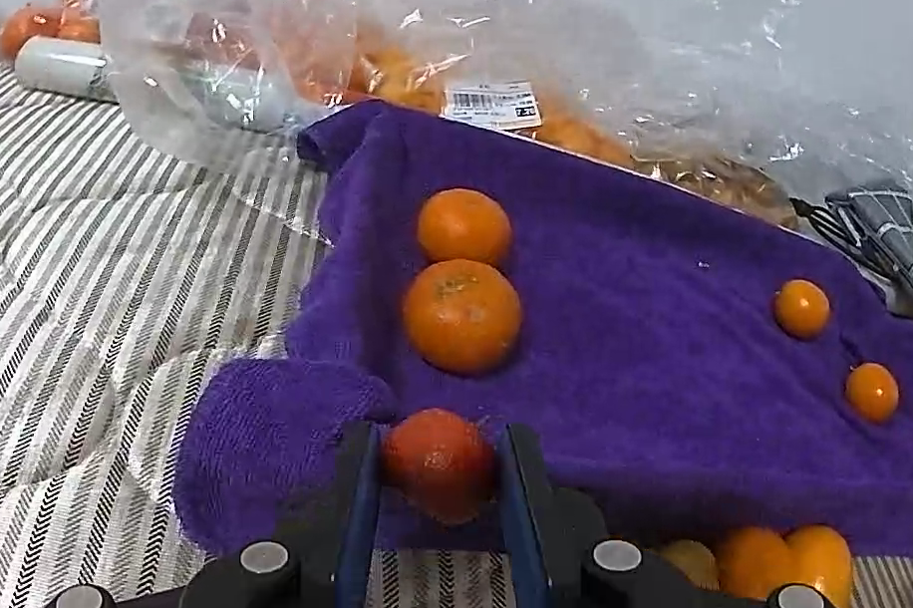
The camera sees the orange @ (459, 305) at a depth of 20.1 cm.
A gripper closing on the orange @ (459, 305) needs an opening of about 4.0 cm.
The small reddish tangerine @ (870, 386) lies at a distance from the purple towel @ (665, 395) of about 13.2 cm.
